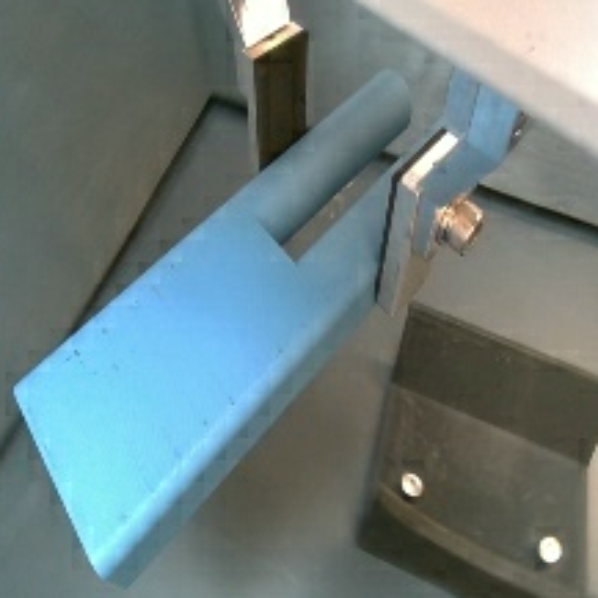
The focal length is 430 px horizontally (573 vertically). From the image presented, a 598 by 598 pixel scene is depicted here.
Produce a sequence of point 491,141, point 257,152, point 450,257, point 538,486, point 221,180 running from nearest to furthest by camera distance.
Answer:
point 491,141, point 257,152, point 538,486, point 450,257, point 221,180

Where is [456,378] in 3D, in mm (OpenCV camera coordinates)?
(95, 36, 258)

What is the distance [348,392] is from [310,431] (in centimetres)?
3.1

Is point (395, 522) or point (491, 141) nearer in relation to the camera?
point (491, 141)

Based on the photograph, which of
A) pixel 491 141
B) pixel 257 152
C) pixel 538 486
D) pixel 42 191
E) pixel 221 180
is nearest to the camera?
pixel 491 141

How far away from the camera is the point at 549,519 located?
234mm

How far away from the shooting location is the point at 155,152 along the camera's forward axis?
342 millimetres

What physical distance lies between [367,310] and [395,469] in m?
0.126

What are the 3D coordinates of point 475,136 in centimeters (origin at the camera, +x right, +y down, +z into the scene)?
(4.7, -3.2, 11.4)

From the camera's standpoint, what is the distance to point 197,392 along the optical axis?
119mm

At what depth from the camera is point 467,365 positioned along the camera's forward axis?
255mm

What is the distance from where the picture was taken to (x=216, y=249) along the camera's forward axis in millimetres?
143

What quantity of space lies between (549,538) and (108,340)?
0.751ft

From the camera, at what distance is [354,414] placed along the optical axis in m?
0.268

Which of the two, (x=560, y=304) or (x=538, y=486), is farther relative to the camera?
(x=560, y=304)

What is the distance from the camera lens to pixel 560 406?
24.4 centimetres

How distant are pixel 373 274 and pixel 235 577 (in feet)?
0.520

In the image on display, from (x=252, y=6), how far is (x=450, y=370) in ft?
0.620

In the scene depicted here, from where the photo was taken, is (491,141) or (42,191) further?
(42,191)

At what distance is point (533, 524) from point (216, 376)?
0.204 m

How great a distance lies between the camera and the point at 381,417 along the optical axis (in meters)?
0.268

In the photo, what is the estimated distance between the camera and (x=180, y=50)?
1.204 feet

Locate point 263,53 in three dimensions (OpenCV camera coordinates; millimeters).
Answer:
(-12, -62, 146)
